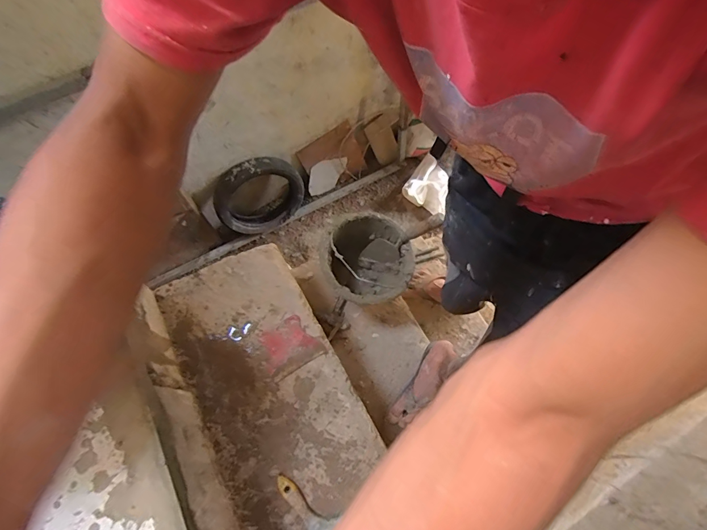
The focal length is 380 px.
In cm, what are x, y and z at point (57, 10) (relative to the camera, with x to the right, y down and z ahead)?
(-79.4, -68.6, 104.2)

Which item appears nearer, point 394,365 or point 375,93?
point 394,365

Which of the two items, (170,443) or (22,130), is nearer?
(170,443)

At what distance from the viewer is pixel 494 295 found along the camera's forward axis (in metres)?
0.63

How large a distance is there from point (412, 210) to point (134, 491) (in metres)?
2.05

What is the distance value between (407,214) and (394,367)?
1.46 meters

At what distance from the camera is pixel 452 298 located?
0.86 m

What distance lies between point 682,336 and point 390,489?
0.613 ft

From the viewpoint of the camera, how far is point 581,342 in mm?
175

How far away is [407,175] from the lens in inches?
92.52

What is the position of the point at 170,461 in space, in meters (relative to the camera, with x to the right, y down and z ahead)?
(-0.257, 0.277, 0.556)

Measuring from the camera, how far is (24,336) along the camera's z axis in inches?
7.85

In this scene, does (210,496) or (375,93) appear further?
(375,93)

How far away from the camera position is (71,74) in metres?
1.15

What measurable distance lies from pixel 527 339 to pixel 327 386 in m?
0.65

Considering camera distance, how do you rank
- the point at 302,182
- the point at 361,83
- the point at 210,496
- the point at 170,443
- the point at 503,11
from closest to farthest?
the point at 503,11 → the point at 170,443 → the point at 210,496 → the point at 361,83 → the point at 302,182

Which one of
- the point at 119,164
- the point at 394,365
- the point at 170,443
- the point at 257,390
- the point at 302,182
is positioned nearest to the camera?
the point at 119,164

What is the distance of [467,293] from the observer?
0.76 meters

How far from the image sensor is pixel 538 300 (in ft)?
1.72

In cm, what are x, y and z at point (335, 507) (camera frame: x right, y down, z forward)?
(-3.2, 45.5, 73.2)

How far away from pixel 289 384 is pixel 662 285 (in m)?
0.75

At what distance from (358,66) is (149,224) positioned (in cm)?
183.9

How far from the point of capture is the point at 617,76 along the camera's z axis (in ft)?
0.62
